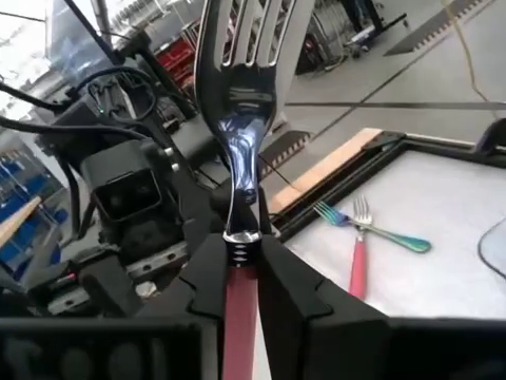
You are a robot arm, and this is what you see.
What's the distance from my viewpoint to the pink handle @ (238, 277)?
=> 0.100m
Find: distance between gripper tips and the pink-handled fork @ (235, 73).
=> 0.055m
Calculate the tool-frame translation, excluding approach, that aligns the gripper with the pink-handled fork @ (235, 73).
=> left: 0.002m; up: 0.053m
